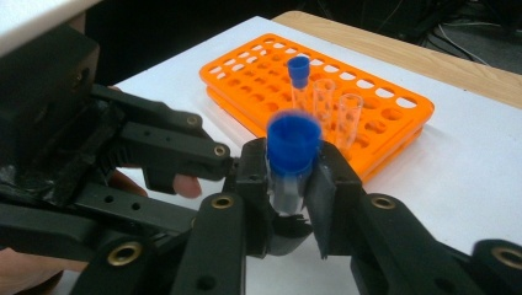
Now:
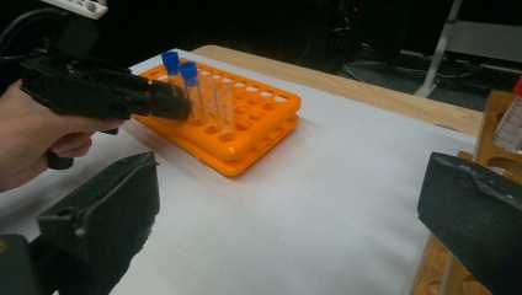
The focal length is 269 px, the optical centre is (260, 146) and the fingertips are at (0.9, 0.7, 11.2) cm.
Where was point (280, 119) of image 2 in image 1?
[407, 134]
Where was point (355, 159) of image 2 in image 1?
[505, 194]
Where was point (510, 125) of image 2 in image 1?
out of view
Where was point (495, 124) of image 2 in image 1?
out of view
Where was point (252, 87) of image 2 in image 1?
[365, 82]
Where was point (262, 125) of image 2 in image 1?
[387, 142]
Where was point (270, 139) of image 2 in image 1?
[388, 156]
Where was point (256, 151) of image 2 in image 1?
[373, 172]
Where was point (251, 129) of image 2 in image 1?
[373, 147]
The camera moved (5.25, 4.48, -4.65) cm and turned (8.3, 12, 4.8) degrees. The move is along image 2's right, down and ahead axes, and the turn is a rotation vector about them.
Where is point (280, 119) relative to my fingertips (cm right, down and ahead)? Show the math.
Match in image 1: (407, 134)
Lens distortion: small
With the camera's turn undone = (407, 134) rotated by (-8.3, -12, -4.8) degrees = (341, 163)
Parallax in x = 341 - 280 = 61 px
Pixels from centre = 341 - 260 = 81 px
Depth = (focal length * move right - pixels from centre * move ahead) / parallax = (269 * 5.25 - 81 * (-4.65)) / 61 = (1412.25 - (-376.65)) / 61 = 1788.9 / 61 = 29.3 cm
Right of the camera = (x - centre x) * depth / focal length = (280 - 260) * 29.3 / 269 = 2.2 cm
Down from the camera = (y - centre y) * depth / focal length = (119 - 146) * 29.3 / 269 = -2.9 cm
Offset = (right, down, depth) - fingertips = (2.2, -2.9, 29.3) - (0.9, 0.7, 11.2) = (1.3, -3.6, 18.1) cm
Between the fingers? no
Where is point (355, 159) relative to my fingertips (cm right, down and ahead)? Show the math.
Match in image 1: (505, 194)
Lens distortion: small
With the camera's turn undone = (505, 194) rotated by (-8.3, -12, -4.8) degrees = (427, 209)
Parallax in x = 427 - 355 = 72 px
Pixels from centre = 427 - 260 = 167 px
Depth = (focal length * move right - pixels from centre * move ahead) / parallax = (269 * 5.25 - 167 * (-4.65)) / 72 = (1412.25 - (-776.55)) / 72 = 2188.8 / 72 = 30.4 cm
Right of the camera = (x - centre x) * depth / focal length = (355 - 260) * 30.4 / 269 = 10.7 cm
Down from the camera = (y - centre y) * depth / focal length = (159 - 146) * 30.4 / 269 = 1.5 cm
Offset = (right, down, depth) - fingertips = (10.7, 1.5, 30.4) - (0.9, 0.7, 11.2) = (9.8, 0.8, 19.2) cm
Between the fingers? no
